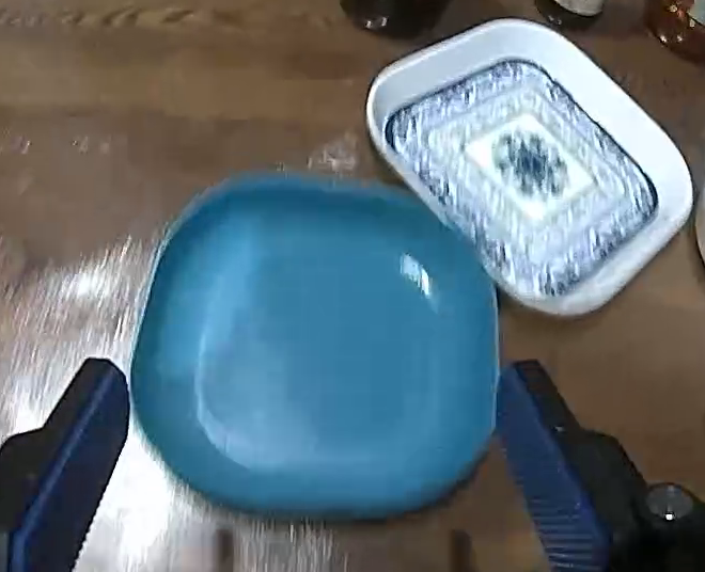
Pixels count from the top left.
From where the picture was taken, the white dish at (x=532, y=162) is about 31.2 cm away.
Of point (x=71, y=217) and point (x=615, y=218), the shallower in depth is point (x=71, y=217).
The z-distance from the camera to the blue plate at (x=318, y=347) is 24.9 cm.
The estimated distance from point (x=29, y=345) to the white dish at (x=532, y=162) is 24.5 cm.
The distance between the camera and point (x=31, y=565) comes out to 7.1 cm.
The nearer to the camera, of point (x=451, y=318) and point (x=423, y=65), is point (x=451, y=318).
Looking through the camera, point (x=469, y=559) is about 22.7 cm away.
From the viewpoint of this photo, point (x=29, y=345) is 23.4 cm away.
